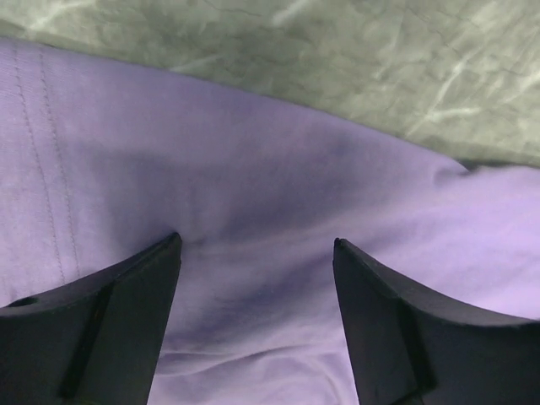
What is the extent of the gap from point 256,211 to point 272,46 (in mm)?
68

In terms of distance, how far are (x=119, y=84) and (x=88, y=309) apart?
77 mm

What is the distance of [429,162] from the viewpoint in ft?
0.52

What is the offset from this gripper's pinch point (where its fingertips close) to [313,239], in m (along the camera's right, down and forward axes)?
(0.028, 0.000, 0.016)

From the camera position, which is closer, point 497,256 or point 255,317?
point 255,317

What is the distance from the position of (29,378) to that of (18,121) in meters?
0.09

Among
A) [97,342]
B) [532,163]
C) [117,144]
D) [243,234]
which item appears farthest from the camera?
[532,163]

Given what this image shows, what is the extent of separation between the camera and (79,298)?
7.7 cm

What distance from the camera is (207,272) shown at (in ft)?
0.54

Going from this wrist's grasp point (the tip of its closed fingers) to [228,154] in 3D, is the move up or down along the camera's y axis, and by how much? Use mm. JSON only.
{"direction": "up", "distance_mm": 38}

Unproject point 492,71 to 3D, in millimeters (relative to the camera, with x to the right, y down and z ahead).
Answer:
(101, -61, 148)

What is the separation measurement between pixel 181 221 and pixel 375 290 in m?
0.09

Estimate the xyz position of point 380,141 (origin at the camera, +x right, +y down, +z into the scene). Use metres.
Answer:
(0.051, -0.029, 0.149)

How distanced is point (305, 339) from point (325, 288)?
0.04 metres

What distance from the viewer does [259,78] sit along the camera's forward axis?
126 millimetres

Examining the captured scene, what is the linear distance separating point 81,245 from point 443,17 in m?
0.18

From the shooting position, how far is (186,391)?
0.20 metres

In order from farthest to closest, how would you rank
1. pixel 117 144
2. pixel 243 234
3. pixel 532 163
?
pixel 532 163 > pixel 243 234 > pixel 117 144

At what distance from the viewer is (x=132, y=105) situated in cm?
11.8

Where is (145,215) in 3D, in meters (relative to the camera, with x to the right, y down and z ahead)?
(-0.053, 0.005, 0.142)

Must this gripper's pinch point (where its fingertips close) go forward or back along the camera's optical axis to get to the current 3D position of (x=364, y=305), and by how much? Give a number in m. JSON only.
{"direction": "back", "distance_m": 0.049}

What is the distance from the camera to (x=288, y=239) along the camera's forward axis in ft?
0.53

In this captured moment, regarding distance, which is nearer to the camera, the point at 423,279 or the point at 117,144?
the point at 117,144

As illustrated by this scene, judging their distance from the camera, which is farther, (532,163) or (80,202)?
(532,163)

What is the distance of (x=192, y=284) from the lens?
165 millimetres

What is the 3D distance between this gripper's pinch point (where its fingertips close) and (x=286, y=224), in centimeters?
1.8

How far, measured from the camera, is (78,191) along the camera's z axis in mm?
130
